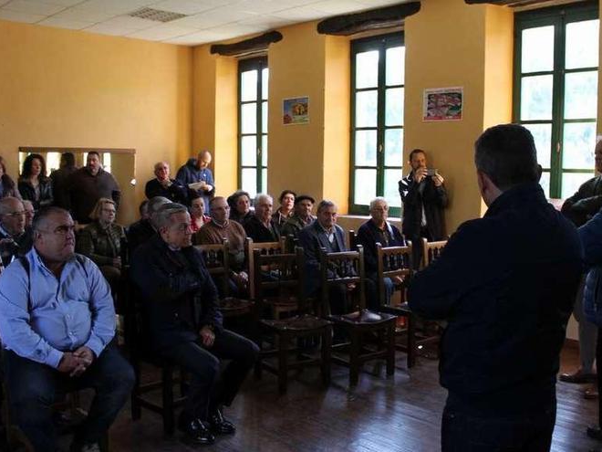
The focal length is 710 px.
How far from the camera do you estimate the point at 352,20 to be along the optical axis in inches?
276

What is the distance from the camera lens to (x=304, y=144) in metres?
7.76

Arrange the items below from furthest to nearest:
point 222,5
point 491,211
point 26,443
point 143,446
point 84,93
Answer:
point 84,93, point 222,5, point 143,446, point 26,443, point 491,211

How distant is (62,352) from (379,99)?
196 inches

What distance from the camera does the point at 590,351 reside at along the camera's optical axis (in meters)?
4.19

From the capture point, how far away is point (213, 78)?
8.96 m

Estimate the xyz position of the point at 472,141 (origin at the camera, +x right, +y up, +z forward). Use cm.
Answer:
(149, 73, 607)

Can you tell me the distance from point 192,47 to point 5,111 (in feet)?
8.36

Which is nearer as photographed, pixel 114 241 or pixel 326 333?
pixel 326 333

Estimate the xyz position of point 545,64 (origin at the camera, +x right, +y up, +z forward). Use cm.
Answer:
(205, 135, 584)

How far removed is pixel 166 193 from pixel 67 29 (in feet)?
7.47

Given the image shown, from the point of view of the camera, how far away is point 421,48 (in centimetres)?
641

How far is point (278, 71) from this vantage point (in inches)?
316

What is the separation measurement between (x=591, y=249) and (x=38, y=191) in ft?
21.3

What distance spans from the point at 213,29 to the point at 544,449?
7101mm

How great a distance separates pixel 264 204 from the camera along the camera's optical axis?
6.00 meters

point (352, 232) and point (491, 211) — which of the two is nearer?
point (491, 211)

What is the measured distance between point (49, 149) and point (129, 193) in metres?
1.12

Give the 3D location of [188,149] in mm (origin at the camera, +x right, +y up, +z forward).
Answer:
(-1489, 1014, 9392)

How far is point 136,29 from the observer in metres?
8.16

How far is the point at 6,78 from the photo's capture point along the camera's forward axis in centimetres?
787

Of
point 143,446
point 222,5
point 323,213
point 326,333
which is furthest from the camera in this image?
point 222,5

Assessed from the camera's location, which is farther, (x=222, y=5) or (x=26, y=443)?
(x=222, y=5)
